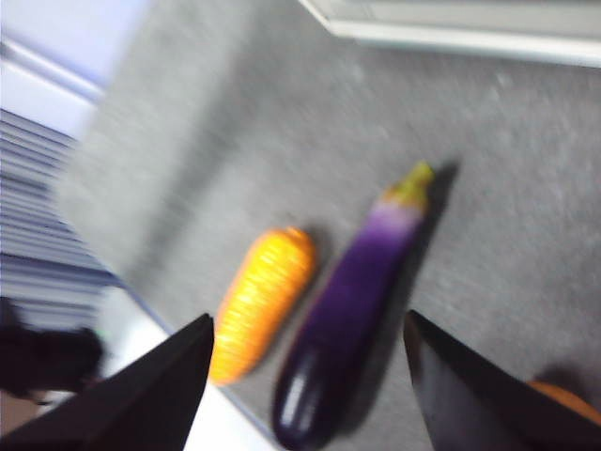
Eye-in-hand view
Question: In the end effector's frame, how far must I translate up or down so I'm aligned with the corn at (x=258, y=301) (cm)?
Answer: 9.6 down

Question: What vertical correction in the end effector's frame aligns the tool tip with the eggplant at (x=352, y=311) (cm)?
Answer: 7.0 down

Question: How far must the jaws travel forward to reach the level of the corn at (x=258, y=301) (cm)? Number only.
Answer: 17.0

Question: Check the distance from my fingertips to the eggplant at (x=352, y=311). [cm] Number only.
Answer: 13.8

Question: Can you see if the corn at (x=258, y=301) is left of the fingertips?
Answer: yes

